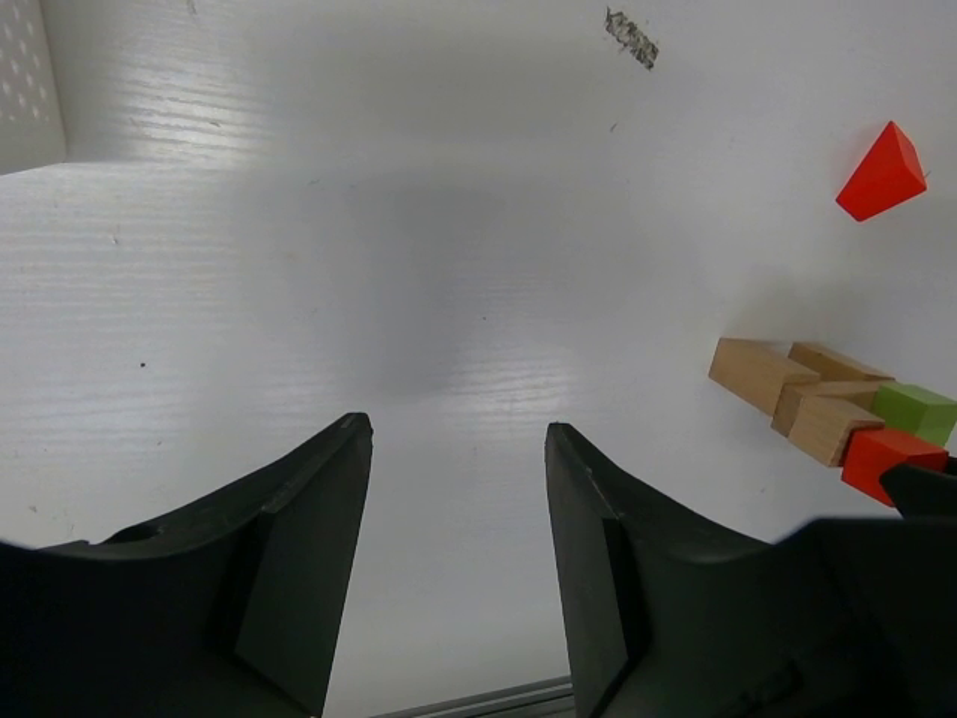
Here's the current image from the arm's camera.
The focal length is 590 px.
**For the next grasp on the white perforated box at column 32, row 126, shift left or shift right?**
left

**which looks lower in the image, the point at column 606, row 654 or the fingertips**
the point at column 606, row 654

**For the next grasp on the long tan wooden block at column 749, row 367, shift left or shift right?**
right

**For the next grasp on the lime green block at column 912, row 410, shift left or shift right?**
right

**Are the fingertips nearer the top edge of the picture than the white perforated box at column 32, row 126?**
no

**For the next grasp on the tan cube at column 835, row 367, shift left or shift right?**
right

